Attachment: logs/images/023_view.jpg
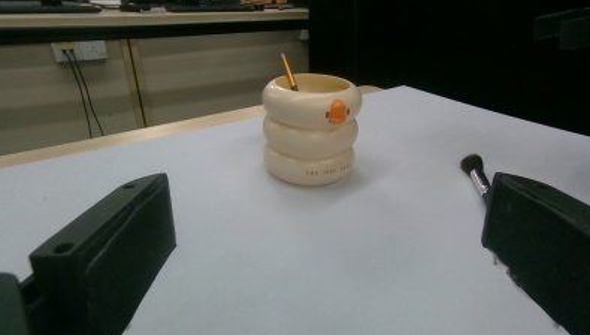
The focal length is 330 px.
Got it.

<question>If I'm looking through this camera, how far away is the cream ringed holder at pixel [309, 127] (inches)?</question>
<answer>about 12.0 inches</answer>
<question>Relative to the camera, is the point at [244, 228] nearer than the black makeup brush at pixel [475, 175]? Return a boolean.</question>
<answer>true</answer>
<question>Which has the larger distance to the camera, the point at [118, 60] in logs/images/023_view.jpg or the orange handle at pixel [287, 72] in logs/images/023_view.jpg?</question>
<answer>the point at [118, 60] in logs/images/023_view.jpg</answer>
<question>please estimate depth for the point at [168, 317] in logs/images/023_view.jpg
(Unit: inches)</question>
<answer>about 8.0 inches</answer>
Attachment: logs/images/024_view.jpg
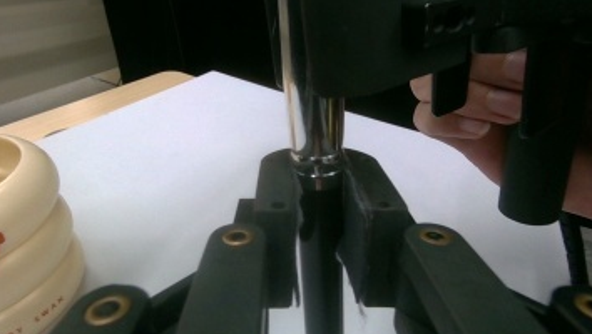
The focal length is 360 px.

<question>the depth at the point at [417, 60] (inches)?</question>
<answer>about 3.0 inches</answer>
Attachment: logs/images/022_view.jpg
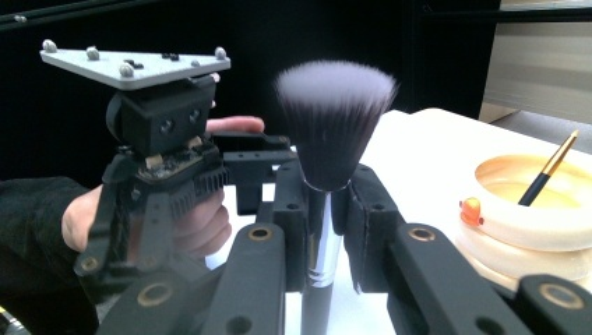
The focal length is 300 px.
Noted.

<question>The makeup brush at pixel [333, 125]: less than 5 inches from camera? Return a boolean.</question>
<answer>true</answer>
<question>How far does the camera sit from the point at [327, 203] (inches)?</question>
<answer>about 3.6 inches</answer>
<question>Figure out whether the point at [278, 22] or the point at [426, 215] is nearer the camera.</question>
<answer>the point at [426, 215]</answer>
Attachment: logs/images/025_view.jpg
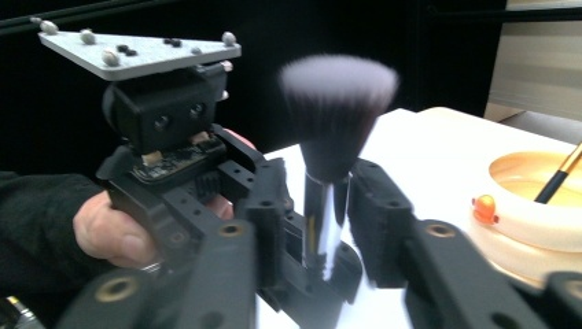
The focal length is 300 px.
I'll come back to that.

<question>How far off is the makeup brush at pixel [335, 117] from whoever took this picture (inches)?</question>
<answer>about 3.0 inches</answer>
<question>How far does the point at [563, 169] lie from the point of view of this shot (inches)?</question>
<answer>about 9.1 inches</answer>
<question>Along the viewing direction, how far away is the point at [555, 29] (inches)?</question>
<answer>about 48.0 inches</answer>
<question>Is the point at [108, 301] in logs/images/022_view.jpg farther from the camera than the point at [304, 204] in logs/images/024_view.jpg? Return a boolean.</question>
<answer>true</answer>
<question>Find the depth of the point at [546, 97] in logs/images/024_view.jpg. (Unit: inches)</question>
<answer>about 4.0 inches</answer>
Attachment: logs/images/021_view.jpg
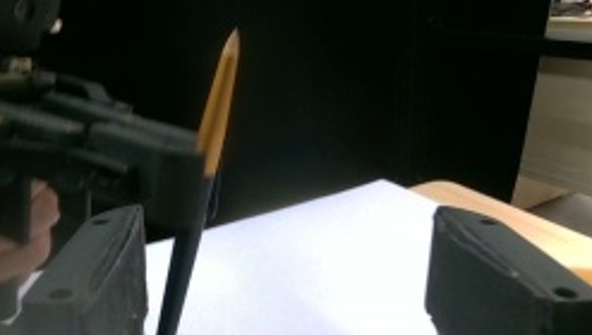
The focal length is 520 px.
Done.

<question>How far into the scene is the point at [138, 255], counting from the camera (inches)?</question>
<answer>about 3.9 inches</answer>
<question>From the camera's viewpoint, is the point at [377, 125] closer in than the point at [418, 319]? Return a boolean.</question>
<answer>false</answer>
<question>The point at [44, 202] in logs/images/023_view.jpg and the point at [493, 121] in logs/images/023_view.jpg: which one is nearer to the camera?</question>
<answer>the point at [44, 202] in logs/images/023_view.jpg</answer>
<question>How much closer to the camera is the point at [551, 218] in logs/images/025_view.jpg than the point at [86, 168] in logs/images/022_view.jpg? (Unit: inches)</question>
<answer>35.5 inches</answer>
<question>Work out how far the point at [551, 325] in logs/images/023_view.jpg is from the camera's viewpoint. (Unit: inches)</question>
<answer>about 8.1 inches</answer>
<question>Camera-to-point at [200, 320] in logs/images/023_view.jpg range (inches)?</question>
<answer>about 8.0 inches</answer>
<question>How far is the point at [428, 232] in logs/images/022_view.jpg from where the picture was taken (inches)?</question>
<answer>about 2.9 inches</answer>
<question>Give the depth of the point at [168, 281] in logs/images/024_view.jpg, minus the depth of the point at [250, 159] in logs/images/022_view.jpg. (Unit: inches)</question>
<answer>2.4 inches</answer>
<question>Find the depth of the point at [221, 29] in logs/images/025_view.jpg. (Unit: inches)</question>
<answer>about 44.7 inches</answer>
